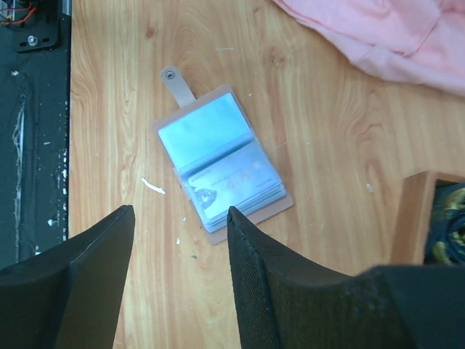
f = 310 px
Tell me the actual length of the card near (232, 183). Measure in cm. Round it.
Around 9 cm.
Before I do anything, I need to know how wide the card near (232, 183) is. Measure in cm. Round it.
Around 5 cm.
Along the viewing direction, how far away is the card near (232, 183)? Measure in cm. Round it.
Around 34 cm.
